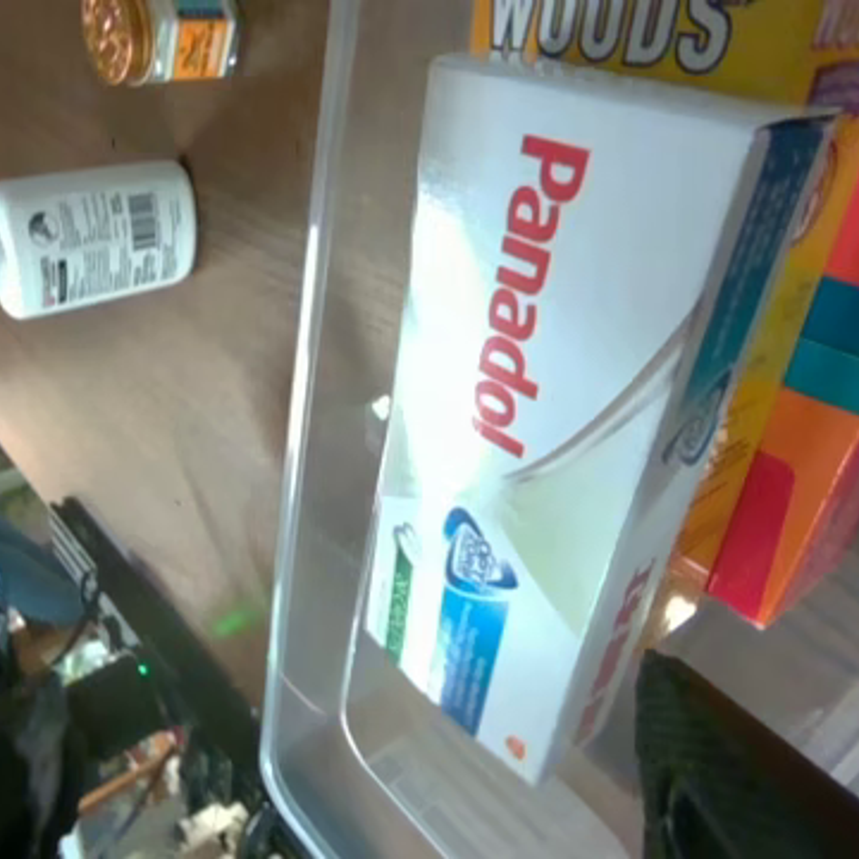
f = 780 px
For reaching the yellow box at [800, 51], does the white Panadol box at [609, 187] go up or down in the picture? Up.
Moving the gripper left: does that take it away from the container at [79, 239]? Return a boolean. False
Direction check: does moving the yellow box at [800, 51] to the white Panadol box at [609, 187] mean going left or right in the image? Left.
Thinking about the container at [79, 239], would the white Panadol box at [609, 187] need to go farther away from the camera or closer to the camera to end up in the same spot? Farther.
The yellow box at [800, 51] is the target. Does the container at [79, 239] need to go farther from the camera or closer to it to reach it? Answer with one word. Closer.
